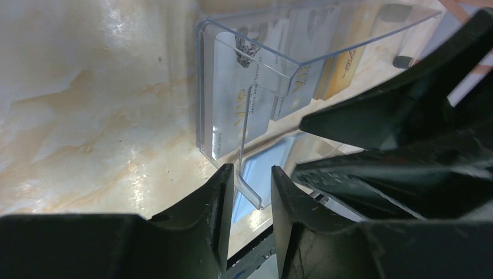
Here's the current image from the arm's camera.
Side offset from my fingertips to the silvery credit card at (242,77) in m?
0.005 metres to the left
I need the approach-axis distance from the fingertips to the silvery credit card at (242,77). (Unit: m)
0.042 metres
